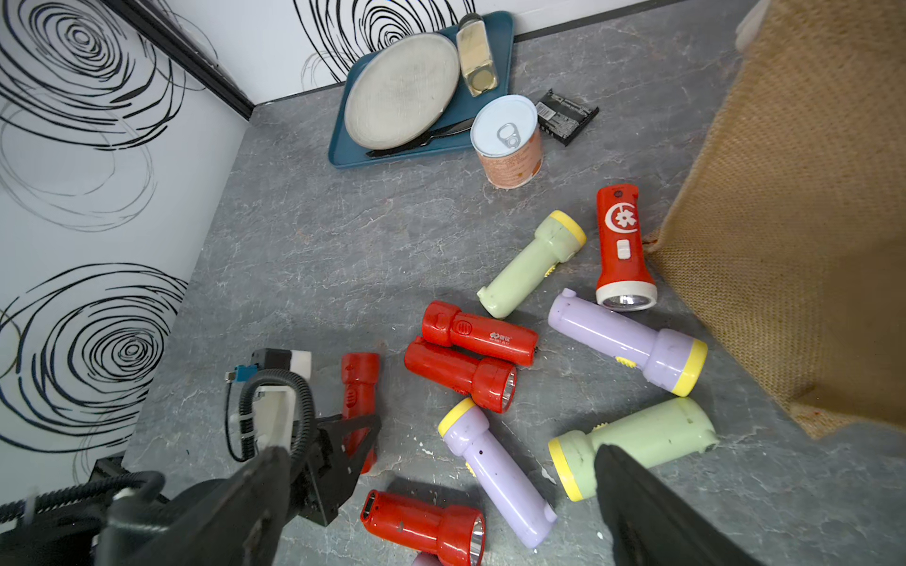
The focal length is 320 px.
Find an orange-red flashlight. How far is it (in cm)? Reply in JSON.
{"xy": [623, 250], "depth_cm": 29.0}
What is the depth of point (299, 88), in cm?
69.0
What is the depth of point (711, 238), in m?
0.237
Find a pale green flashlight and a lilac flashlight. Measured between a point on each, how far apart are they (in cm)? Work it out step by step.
Pale green flashlight: at (647, 436), depth ≈ 24.8 cm
Lilac flashlight: at (496, 474), depth ≈ 28.2 cm
Offset across the image ≈ 12.3 cm
Depth offset = 28.2 - 24.8 = 3.4 cm
Total distance = √(offset across the image² + depth offset²) = √(12.3² + 3.4²) = 12.8 cm
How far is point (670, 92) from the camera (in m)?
0.353
